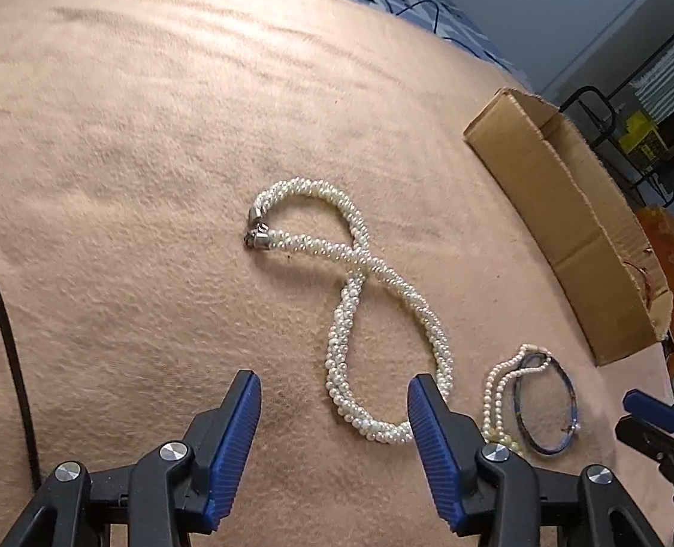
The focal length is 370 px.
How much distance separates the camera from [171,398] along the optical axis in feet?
0.41

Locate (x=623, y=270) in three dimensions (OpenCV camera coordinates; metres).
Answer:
(0.220, -0.005, 0.221)

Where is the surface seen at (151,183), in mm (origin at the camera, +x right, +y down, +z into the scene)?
(-90, -45, 162)

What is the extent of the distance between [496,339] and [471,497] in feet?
0.54

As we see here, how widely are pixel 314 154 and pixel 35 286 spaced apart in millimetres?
170

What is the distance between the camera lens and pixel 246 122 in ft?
0.68

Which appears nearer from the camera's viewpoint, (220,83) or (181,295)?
(181,295)

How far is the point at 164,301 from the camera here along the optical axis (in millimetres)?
140

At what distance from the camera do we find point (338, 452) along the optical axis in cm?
14.1

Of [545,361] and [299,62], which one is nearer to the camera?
[545,361]

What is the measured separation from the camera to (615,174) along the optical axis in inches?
80.99

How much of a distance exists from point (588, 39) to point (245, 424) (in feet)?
7.97

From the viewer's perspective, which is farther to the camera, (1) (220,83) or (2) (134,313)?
(1) (220,83)

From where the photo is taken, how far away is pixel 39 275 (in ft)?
0.39

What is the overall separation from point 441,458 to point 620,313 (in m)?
0.26

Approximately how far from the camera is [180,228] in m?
0.16

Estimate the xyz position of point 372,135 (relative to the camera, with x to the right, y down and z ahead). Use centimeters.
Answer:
(2.6, -10.0, 25.5)

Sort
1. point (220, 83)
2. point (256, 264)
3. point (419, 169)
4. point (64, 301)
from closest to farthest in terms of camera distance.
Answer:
point (64, 301) < point (256, 264) < point (220, 83) < point (419, 169)

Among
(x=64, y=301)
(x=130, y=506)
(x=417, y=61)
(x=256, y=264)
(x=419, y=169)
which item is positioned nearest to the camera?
(x=130, y=506)

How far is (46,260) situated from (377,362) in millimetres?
158

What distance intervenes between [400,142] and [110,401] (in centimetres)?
24.9

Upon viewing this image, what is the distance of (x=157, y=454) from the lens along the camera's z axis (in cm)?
7.0

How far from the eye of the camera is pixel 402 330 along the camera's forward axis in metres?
0.18
